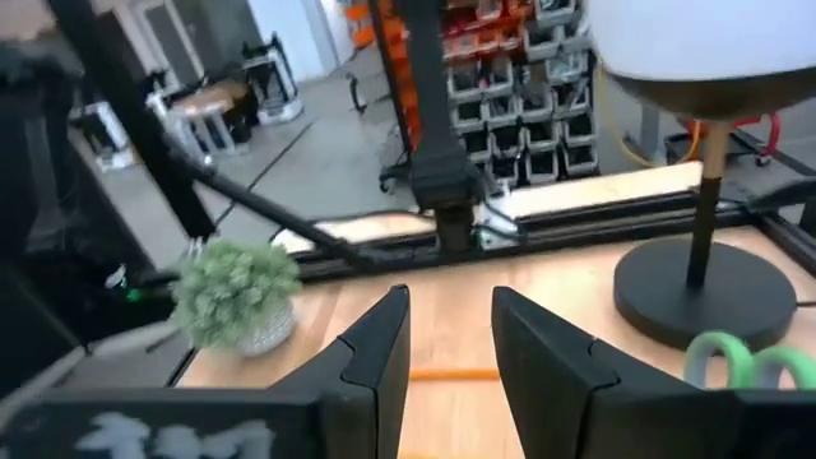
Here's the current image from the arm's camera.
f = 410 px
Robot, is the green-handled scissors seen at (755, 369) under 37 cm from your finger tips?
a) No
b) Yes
b
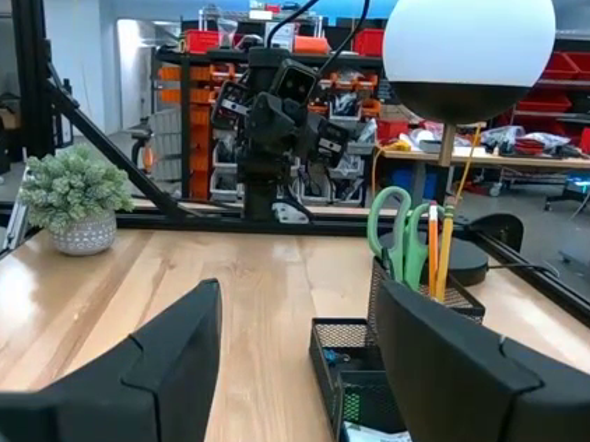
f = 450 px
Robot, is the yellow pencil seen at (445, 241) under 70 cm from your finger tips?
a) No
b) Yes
b
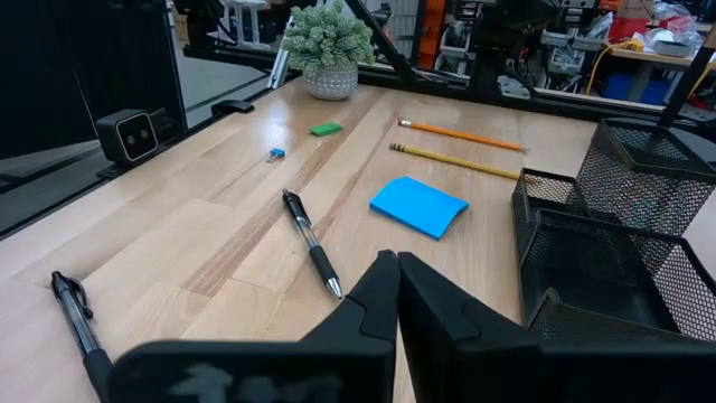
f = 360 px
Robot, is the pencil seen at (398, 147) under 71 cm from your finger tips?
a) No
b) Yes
b
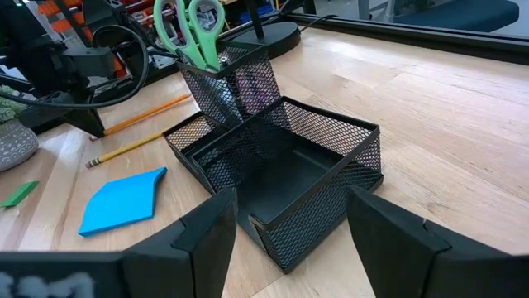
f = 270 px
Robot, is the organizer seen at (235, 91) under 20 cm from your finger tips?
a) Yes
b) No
a
